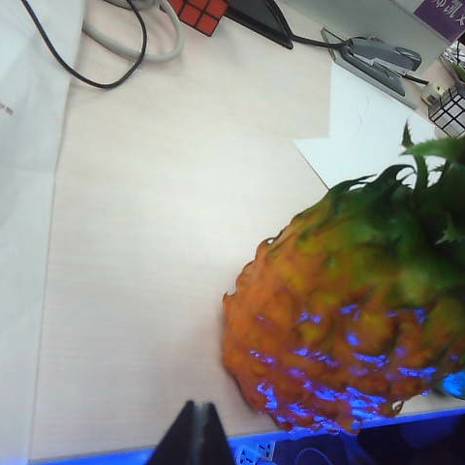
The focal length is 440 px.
Question: Along the tool's pointing axis, how far past the tip is the pineapple at pixel (x=357, y=307) in centimeters?
Answer: 6.8 centimetres

Question: You're trying to reach the pineapple at pixel (x=357, y=307). Move left or right?
Answer: right

